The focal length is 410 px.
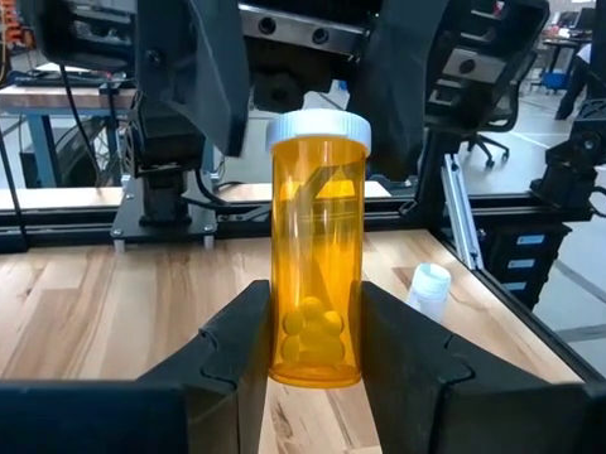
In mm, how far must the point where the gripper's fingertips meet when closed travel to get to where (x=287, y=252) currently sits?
22

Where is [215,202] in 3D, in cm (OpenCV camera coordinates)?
(-11.6, -3.2, 53.2)

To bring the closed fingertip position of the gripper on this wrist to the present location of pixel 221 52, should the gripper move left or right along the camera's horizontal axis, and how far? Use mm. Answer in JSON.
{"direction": "left", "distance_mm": 27}

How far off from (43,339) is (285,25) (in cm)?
33.9

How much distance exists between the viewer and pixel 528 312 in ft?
1.426

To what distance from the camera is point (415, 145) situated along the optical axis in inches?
4.63

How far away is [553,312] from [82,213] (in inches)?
77.42

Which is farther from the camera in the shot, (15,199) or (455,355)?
(15,199)

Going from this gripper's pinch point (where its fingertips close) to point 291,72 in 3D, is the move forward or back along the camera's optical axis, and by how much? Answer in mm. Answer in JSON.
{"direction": "forward", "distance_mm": 56}

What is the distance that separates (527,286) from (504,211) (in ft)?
0.453

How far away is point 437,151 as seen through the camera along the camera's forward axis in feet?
1.778

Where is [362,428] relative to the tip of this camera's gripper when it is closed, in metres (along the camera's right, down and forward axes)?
(0.039, 0.126, 0.187)

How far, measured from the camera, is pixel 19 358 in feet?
1.055

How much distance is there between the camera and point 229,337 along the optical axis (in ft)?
0.235

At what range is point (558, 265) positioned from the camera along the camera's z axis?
2226 millimetres

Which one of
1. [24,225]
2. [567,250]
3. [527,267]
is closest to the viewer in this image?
[24,225]

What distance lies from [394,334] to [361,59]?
110 mm

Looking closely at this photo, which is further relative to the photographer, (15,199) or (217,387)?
(15,199)

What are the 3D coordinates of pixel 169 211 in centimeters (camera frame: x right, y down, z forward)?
(-16.4, -1.9, 49.4)

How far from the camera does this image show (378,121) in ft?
0.434

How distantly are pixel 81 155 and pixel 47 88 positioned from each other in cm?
50.5

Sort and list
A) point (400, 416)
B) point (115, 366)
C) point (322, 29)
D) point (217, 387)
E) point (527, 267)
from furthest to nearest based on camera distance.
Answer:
1. point (527, 267)
2. point (115, 366)
3. point (322, 29)
4. point (400, 416)
5. point (217, 387)

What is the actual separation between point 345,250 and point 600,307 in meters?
2.298

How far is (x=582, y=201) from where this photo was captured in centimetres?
64.2

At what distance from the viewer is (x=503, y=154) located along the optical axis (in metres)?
3.715

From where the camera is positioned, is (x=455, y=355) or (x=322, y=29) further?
(x=322, y=29)

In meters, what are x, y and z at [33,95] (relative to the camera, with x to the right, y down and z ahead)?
(-0.860, -0.421, 1.253)
